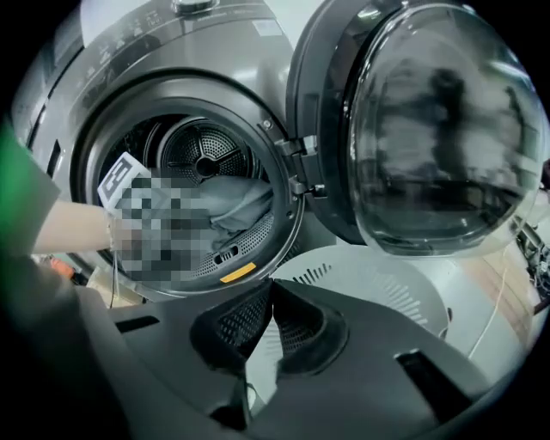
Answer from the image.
**Question:** Could you estimate how far the spot at (x=272, y=161) is from the camera?
**Answer:** ~196 mm

**Question:** For this image, determine the depth of the spot at (x=165, y=151).
**Answer:** ~446 mm

**Question:** Which is nearer in depth, the spot at (x=324, y=119) or the spot at (x=243, y=279)?
**Answer:** the spot at (x=324, y=119)

